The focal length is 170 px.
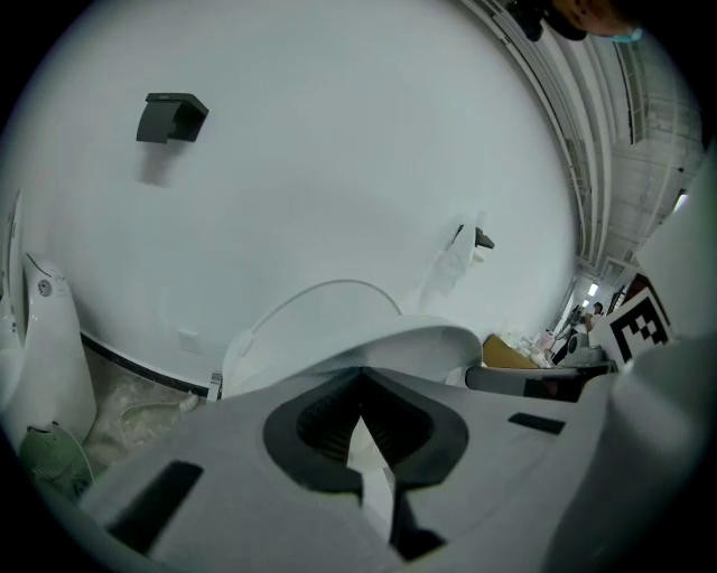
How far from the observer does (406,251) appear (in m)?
0.60

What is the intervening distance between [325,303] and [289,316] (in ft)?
0.17

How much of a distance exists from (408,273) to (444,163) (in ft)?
1.48

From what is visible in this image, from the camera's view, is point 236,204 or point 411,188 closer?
point 236,204

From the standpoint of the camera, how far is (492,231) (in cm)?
72.3

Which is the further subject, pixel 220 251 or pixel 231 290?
pixel 231 290

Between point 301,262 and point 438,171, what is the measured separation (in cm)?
58.6

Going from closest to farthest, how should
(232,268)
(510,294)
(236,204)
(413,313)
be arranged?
(236,204) < (232,268) < (413,313) < (510,294)

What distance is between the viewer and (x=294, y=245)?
47.8 cm

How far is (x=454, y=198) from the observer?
586 millimetres

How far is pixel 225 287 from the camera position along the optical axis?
449 mm

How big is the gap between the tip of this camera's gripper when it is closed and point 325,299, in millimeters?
141

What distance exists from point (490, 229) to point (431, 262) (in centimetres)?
42.0

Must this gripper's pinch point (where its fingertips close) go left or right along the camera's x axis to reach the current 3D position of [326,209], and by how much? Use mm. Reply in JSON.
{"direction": "left", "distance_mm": 103}

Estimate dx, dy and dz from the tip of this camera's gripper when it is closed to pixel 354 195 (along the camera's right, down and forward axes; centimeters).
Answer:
(-2.1, -32.1, 36.6)

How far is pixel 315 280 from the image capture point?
1.766ft

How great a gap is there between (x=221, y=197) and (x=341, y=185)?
0.34 meters

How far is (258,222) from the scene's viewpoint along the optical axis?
0.42 metres

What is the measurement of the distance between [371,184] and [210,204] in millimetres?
477

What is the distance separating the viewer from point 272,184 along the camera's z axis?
395 millimetres

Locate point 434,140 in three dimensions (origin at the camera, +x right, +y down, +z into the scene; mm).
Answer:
(272, -520, 471)

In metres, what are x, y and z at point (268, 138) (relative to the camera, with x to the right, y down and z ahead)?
(-0.246, -0.396, 0.340)

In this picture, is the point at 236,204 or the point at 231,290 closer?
the point at 236,204

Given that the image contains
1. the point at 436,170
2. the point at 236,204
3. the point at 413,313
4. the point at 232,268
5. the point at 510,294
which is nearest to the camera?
the point at 236,204

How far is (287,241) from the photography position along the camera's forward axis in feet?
1.53

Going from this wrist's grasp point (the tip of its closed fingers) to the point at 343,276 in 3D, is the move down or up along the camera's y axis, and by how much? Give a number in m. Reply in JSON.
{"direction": "up", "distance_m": 0.076}

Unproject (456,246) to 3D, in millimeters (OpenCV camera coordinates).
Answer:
(393, -149, 617)
